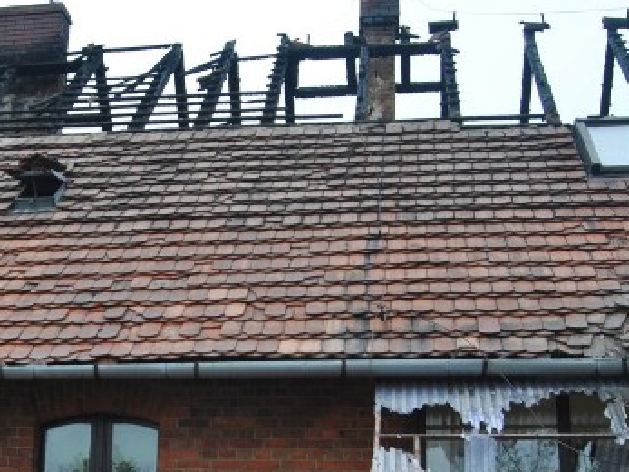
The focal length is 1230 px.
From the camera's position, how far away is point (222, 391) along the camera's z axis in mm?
9177

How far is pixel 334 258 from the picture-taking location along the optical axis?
10.3 meters

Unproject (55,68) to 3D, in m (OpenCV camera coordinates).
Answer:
(-3.76, -2.44, 17.77)

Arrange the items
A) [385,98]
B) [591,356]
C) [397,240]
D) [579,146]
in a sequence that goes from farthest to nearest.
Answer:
[385,98] > [579,146] > [397,240] > [591,356]

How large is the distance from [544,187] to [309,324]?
3.29 metres

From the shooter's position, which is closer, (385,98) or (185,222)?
(185,222)

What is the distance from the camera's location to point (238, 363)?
877 centimetres

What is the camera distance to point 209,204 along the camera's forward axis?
1154cm

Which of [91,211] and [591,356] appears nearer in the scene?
[591,356]

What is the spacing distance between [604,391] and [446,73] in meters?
8.81

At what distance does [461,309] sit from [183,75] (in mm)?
9844

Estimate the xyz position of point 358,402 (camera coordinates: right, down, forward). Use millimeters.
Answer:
(318, 1218, 9041)

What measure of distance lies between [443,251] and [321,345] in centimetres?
183

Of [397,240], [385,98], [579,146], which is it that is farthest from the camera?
[385,98]

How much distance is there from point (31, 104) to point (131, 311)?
912cm

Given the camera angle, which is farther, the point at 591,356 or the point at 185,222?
the point at 185,222

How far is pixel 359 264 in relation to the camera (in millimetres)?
10109

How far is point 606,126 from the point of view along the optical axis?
12.8 m

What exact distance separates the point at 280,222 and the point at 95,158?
9.73 feet

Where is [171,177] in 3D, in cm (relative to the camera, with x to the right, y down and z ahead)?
(-143, -59, 1229)

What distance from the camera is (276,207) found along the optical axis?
11.4m

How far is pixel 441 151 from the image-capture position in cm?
1263

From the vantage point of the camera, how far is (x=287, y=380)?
9153mm
